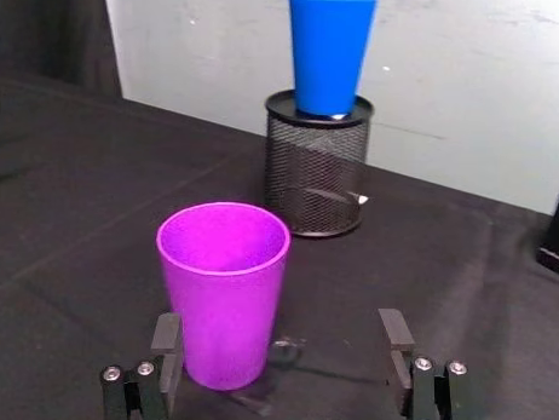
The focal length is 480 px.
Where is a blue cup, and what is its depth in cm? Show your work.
Pixel: (330, 24)
Endpoints: (293, 55), (363, 55)
Apparent span = 363 - 293 = 70 px
True span: about 4.9 cm
Distance = focal length * true span / apparent span = 480 * 4.9 / 70 = 33.6 cm
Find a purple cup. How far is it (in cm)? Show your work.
Pixel: (223, 251)
Endpoints: (215, 203), (255, 379)
Apparent span = sqrt((255 - 215)^2 + (379 - 203)^2) = 180 px
True span: about 9.5 cm
Distance = focal length * true span / apparent span = 480 * 9.5 / 180 = 25.3 cm
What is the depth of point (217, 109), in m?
0.991
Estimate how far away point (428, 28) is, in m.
0.678
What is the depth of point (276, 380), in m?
0.255
